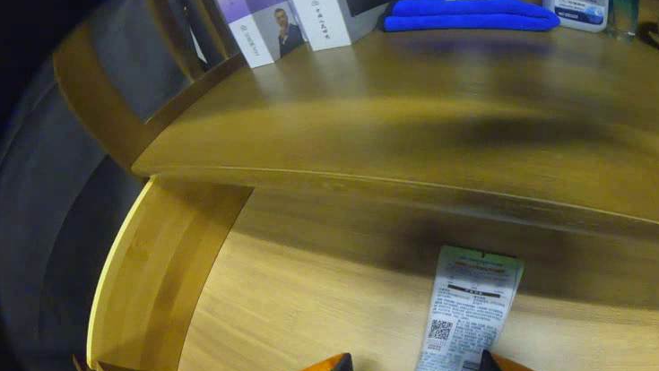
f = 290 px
**How far back from the lens is the white squeeze tube located at [458, 349]? No need to be exact. Write numbers in words.**
thirteen centimetres

**What's the depth of pixel [351, 205] in this frame? No need to be exact. Write numbers in words.**
twenty-four centimetres

**Order pixel [307, 51] and pixel [656, 153] by distance to the camera: which is closest?**
pixel [656, 153]

**Depth to pixel [585, 177], please. No need to be exact. Write numbers in words.**
six centimetres

**Which lies at a shorter distance from the camera: pixel [458, 209] or pixel [447, 326]?**
pixel [458, 209]

**From the camera, how far is pixel [619, 128]? No need to be exact. Write numbers in words.**
seven centimetres

**Please estimate how far the white squeeze tube located at [458, 349] lies from pixel [458, 209]. No need to be exact. Write numbers in words.**
twelve centimetres

